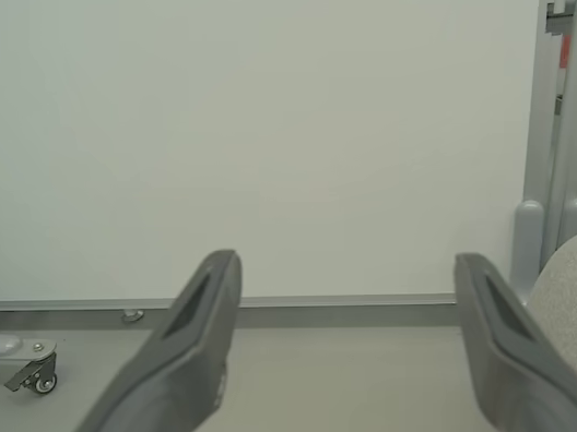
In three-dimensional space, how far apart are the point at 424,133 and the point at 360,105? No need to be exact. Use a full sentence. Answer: The straight-line distance between the point at 424,133 and the point at 360,105 is 9 centimetres.
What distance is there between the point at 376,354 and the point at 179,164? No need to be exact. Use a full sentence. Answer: Taking depth into account, the point at 376,354 and the point at 179,164 are 40 centimetres apart.
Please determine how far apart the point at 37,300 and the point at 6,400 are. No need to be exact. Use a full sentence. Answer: Measured in 3D, the distance from the point at 37,300 to the point at 6,400 is 17 centimetres.
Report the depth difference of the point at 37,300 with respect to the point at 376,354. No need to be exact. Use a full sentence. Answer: With the point at 376,354 set to zero depth, the point at 37,300 sits at 12 centimetres.
